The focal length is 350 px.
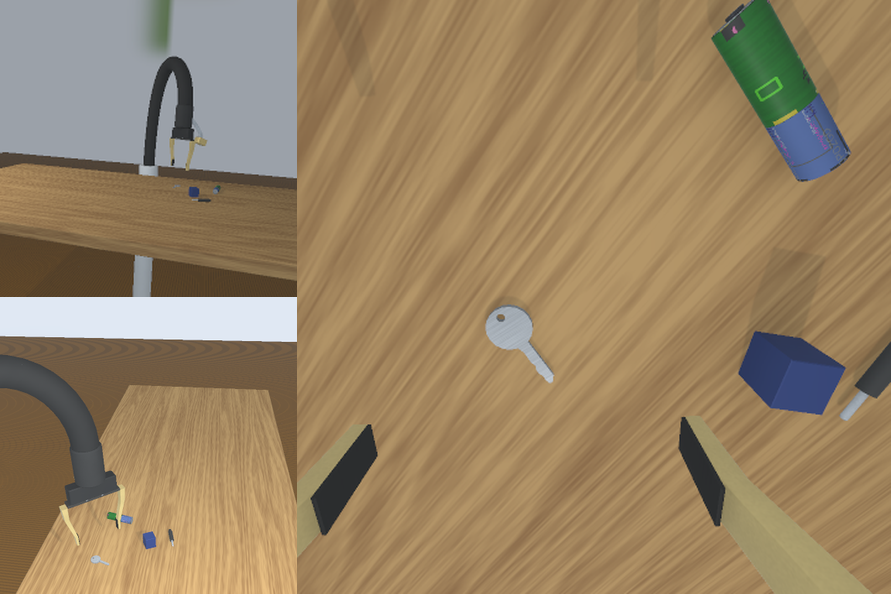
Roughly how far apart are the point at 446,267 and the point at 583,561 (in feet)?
0.673

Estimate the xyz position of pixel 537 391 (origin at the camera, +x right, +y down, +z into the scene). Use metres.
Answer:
(-0.029, 0.049, 0.180)

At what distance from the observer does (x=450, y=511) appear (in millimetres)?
201

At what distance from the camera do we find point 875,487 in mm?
229

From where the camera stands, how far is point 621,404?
0.189 meters

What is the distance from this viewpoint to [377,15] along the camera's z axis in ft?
0.392

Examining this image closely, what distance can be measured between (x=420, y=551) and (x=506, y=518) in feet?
0.200

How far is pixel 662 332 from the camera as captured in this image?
0.581 ft

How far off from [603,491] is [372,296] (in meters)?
0.166

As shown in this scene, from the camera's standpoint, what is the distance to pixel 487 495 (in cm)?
20.0

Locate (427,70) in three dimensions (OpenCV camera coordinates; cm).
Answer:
(-6.3, -8.5, 12.7)

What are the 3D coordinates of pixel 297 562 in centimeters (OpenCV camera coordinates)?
(-18.5, 16.6, 20.2)

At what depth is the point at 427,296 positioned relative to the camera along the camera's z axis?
15.6 centimetres

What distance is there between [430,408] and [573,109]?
0.514 feet

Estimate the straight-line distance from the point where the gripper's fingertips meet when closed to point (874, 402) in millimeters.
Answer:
198

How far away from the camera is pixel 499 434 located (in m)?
0.187

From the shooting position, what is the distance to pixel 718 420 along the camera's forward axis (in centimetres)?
19.9

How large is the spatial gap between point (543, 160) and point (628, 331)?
3.44 inches

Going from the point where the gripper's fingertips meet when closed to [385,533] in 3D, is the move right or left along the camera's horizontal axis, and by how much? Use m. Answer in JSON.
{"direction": "left", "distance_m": 0.106}

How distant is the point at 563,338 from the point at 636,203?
7.1 cm
